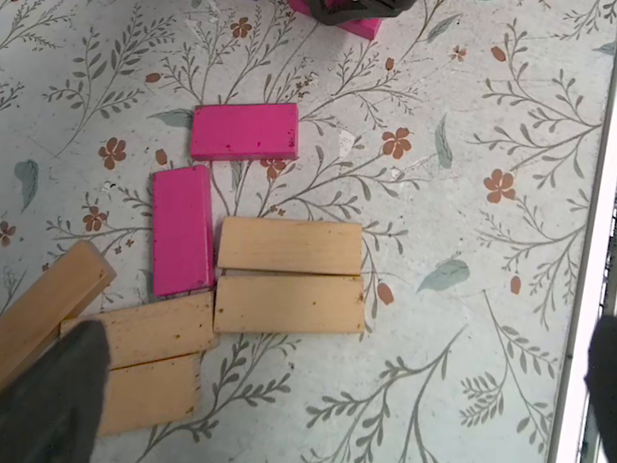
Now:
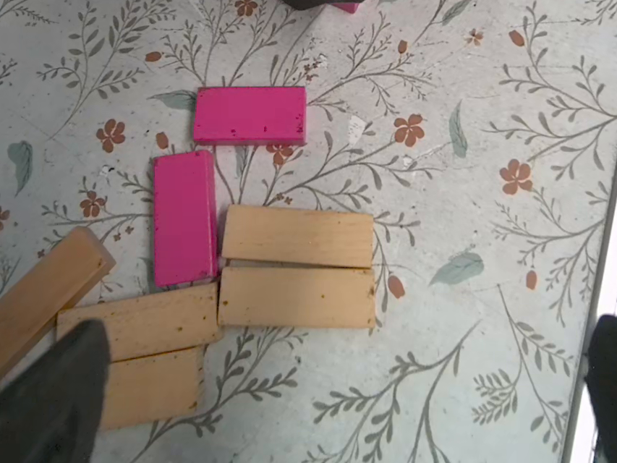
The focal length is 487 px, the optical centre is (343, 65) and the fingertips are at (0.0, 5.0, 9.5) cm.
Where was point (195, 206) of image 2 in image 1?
[192, 219]
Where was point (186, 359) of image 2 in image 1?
[184, 365]
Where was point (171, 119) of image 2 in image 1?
[170, 136]
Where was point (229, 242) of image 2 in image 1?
[225, 253]
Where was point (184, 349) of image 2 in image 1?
[181, 356]
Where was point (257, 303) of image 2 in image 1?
[252, 310]
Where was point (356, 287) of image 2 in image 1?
[346, 294]
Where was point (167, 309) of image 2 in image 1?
[165, 317]
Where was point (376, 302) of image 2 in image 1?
[366, 308]
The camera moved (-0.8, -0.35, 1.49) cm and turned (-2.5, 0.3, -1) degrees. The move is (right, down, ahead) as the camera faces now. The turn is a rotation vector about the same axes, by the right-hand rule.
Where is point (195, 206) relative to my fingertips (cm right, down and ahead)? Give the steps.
In image 1: (192, 219)
Lens distortion: small, but non-square pixels can throw off triangulation
Estimated depth: about 24.9 cm
Right of the camera: about -7.6 cm
Down from the camera: about 6.8 cm
Offset = (right, down, depth) - fingertips = (-7.6, 6.8, 24.9) - (0.0, 5.0, 9.5) = (-7.6, 1.8, 15.4) cm
Would the fingertips close on that exact spot? no
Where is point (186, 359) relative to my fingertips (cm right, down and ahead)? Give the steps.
In image 1: (184, 365)
Lens distortion: small
Corrected for the turn = (184, 365) rotated by (2.5, -0.3, 1) degrees = (180, 334)
Shift in y = 334 - 359 = -25 px
Pixels from centre = 334 - 65 = 269 px
Depth = (focal length * move down - pixels from centre * move ahead) / shift = (487 * (-0.35) - 269 * 1.49) / (-25) = (-170.45 - 400.81) / (-25) = -571.26 / (-25) = 22.9 cm
Right of the camera: about -7.4 cm
Down from the camera: about 13.0 cm
Offset = (right, down, depth) - fingertips = (-7.4, 13.0, 22.9) - (0.0, 5.0, 9.5) = (-7.4, 8.0, 13.4) cm
Would the fingertips close on that exact spot? no
